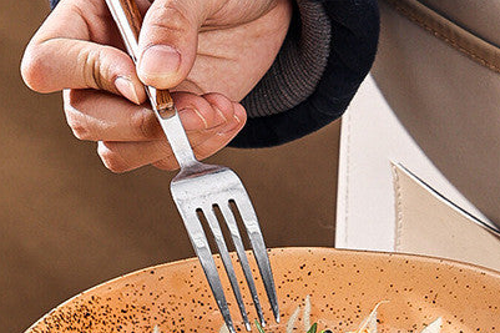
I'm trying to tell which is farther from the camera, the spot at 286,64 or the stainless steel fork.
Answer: The spot at 286,64.
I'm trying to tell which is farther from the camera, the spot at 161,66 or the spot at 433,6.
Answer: The spot at 433,6.
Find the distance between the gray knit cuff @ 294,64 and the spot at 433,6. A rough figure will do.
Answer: ~3 inches.
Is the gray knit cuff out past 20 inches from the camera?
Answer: Yes.
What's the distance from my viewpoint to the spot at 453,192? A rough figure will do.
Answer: ~33 inches.
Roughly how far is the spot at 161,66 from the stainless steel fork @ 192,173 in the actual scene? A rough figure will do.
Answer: ~2 inches.
